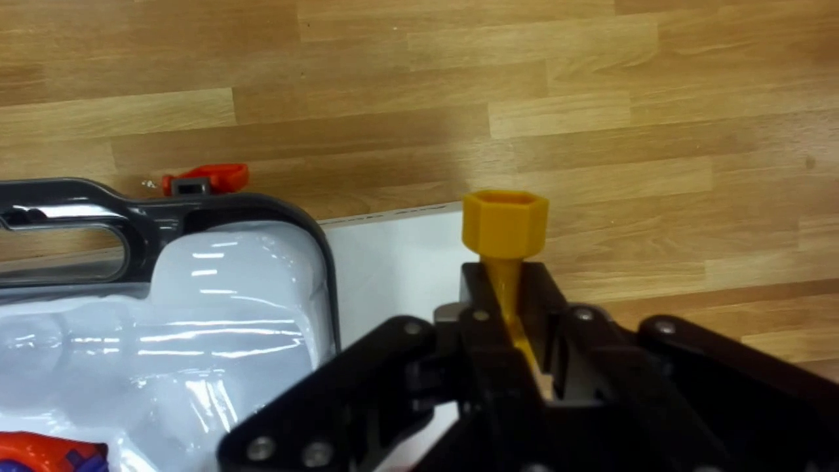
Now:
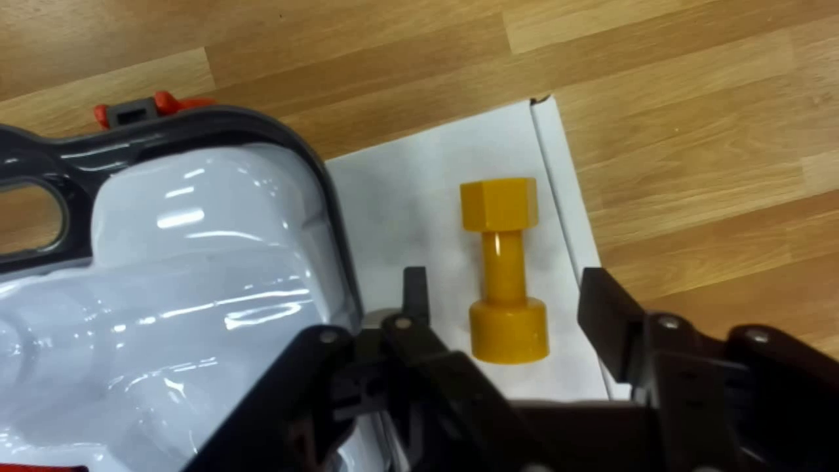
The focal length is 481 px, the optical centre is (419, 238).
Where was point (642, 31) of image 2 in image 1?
[597, 138]
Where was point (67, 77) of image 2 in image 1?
[105, 93]
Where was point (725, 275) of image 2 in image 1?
hidden
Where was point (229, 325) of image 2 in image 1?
[240, 353]
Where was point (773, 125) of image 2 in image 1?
[688, 230]
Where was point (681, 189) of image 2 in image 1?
[608, 270]
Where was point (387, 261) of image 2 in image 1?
[364, 313]
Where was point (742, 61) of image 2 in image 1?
[672, 176]
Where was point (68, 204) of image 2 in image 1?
[130, 247]
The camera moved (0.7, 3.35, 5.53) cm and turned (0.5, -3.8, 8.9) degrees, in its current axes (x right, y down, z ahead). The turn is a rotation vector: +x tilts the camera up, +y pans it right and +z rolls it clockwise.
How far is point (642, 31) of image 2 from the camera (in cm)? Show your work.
In image 1: (597, 138)
Lens distortion: small
Without the rotation = (597, 138) rotated by (-0.5, 3.8, -8.9) degrees = (616, 110)
Disparity in y = 110 - 31 = 79 px
Pixels from centre = 110 - 238 = -128 px
Depth = (focal length × move down - pixels from centre × move ahead) / disparity = (481 × 3.35 - (-128) × 5.53) / 79 = (1611.35 - (-707.84)) / 79 = 2319.19 / 79 = 29.4 cm
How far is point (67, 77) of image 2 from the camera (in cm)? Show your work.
In image 1: (105, 93)
Lens distortion: small
Without the rotation = (105, 93) rotated by (-0.5, 3.8, -8.9) degrees = (132, 149)
Disparity in y = 149 - 77 = 72 px
Pixels from centre = 149 - 238 = -89 px
Depth = (focal length × move down - pixels from centre × move ahead) / disparity = (481 × 3.35 - (-89) × 5.53) / 72 = (1611.35 - (-492.17)) / 72 = 2103.52 / 72 = 29.2 cm
